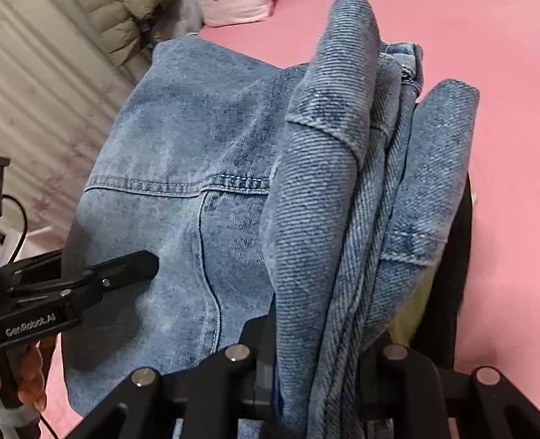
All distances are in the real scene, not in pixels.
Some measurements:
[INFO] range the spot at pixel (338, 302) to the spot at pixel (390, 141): 0.047 meters
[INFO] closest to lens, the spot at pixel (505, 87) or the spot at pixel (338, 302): The spot at pixel (338, 302)
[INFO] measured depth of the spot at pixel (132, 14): 1.131 meters
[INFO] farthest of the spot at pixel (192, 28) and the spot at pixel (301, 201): The spot at pixel (192, 28)
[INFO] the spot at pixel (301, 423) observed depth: 0.069 meters
